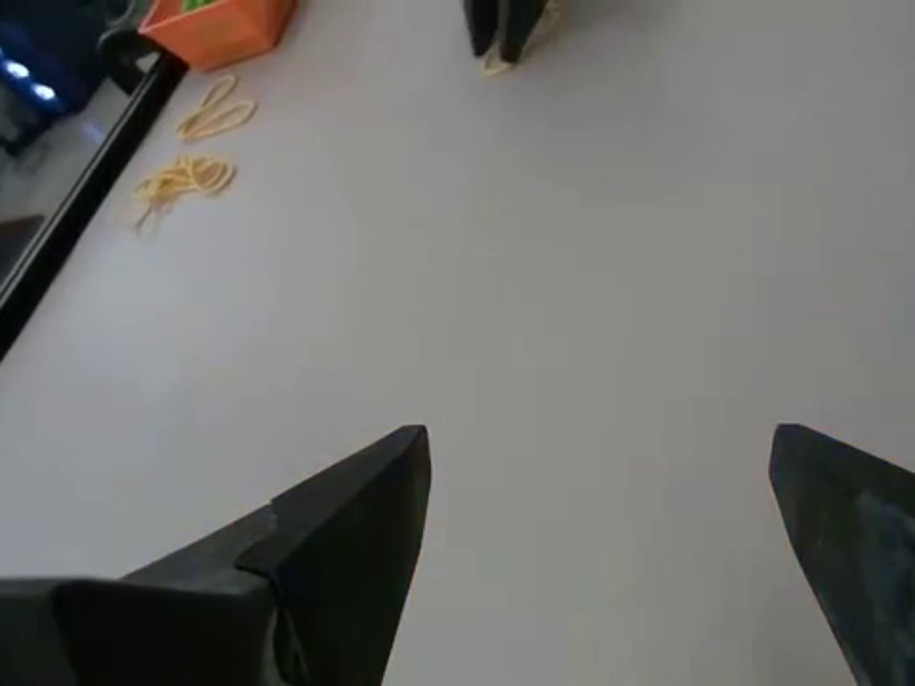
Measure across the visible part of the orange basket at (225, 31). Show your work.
Real size ≈ 11.7 cm
Edge pixels: (145, 35), (281, 35)
Size in pixels = 281 - 145 = 136 px
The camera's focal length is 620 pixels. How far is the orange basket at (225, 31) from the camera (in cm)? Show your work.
Distance = focal length × real size / size in pixels = 620 × 11.7 / 136 = 53.3 cm
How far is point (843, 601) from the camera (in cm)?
8.6
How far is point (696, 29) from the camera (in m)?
0.38
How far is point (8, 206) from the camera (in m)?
2.65
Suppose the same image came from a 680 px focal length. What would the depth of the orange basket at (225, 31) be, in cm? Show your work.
Distance = focal length × real size / size in pixels = 680 × 11.7 / 136 = 58.5 cm
